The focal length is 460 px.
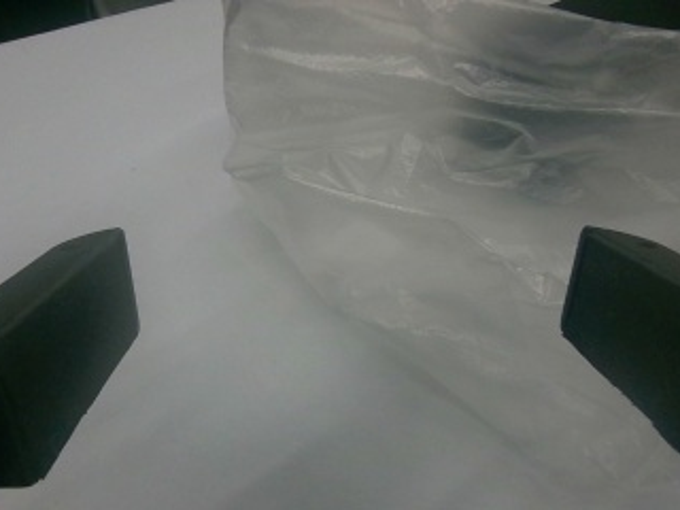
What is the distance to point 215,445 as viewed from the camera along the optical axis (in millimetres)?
126

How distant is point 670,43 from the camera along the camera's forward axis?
0.10m

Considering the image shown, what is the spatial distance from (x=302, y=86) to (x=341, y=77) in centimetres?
1.3

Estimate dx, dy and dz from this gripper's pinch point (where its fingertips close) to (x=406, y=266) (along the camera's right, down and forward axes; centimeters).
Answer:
(1.3, 0.1, 1.1)

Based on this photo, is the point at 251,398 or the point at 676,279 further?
the point at 251,398

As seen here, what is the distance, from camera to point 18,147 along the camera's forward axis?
0.772 feet

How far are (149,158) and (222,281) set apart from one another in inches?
3.84

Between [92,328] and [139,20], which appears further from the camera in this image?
[139,20]

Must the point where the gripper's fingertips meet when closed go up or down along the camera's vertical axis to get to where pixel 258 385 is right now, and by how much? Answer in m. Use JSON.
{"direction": "down", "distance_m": 0.037}

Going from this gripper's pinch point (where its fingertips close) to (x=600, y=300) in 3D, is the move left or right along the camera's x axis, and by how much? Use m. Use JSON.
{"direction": "right", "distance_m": 0.042}

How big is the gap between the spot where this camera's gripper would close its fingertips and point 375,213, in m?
0.02

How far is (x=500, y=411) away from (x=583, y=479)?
0.03 meters

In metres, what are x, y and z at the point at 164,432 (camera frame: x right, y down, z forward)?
(-0.050, 0.050, 0.128)

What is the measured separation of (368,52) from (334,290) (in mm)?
66

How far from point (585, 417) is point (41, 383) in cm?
12.0

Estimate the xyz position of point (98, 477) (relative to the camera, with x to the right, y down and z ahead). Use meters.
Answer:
(-0.064, 0.059, 0.119)

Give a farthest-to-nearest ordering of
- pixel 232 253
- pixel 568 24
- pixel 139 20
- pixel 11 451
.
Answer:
pixel 139 20 → pixel 232 253 → pixel 568 24 → pixel 11 451

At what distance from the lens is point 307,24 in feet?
0.41

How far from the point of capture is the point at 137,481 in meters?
0.12

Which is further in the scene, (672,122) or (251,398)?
(251,398)

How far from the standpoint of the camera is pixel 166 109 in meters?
0.26

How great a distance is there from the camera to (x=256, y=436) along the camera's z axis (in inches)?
5.01

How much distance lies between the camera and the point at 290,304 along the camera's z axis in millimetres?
160

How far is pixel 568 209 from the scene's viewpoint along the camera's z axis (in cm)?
11.9

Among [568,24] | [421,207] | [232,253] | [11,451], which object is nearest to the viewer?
[11,451]

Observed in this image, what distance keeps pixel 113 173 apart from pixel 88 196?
19 mm

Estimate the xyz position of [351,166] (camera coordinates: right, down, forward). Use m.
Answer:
(0.003, -0.025, 0.131)
